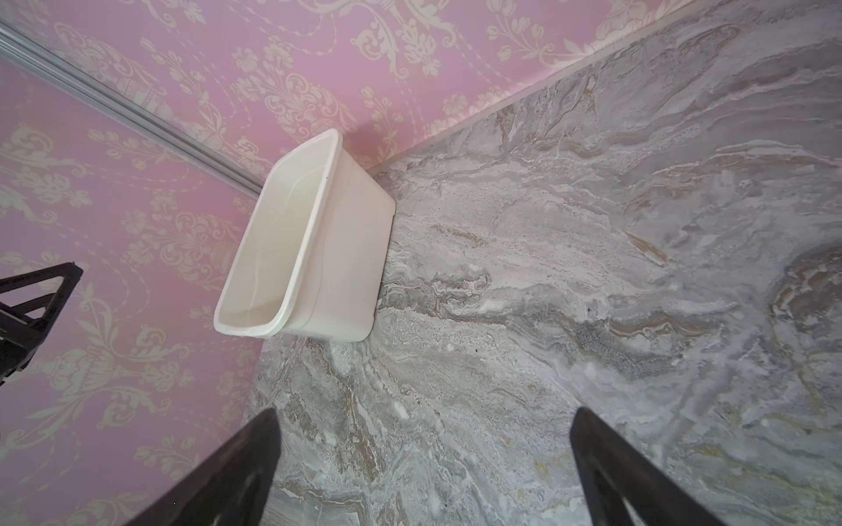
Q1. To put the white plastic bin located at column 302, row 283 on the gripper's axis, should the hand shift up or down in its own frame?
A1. down

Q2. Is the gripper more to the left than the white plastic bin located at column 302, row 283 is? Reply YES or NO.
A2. NO

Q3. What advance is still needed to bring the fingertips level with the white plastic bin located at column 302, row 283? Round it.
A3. 29 cm

